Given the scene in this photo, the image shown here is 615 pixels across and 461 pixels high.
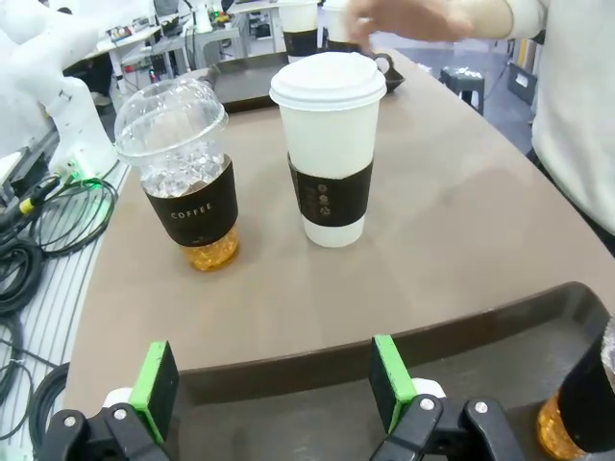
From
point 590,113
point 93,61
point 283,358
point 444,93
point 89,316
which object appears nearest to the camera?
point 283,358

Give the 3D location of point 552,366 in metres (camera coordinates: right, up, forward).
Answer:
(0.201, -0.105, 0.224)

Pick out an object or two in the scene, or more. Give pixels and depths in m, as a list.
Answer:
- iced cup (183, 172): 0.247 m
- white cup (332, 144): 0.252 m

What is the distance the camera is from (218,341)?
277 mm

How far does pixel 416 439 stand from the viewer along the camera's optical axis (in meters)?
0.07

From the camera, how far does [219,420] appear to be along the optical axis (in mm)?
225

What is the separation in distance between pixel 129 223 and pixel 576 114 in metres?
0.63

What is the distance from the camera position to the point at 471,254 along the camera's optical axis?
0.32m

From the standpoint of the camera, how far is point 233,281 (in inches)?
12.64

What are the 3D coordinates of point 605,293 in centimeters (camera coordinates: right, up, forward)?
(30.9, -5.6, 26.3)

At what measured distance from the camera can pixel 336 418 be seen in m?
0.22

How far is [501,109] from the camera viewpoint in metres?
2.61

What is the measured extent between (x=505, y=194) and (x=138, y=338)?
437 mm

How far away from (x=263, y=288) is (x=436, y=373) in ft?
0.55

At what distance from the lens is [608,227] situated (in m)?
0.37

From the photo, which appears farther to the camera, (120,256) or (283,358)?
(120,256)

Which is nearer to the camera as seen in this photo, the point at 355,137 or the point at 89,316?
the point at 355,137

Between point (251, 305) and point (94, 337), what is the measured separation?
160 millimetres
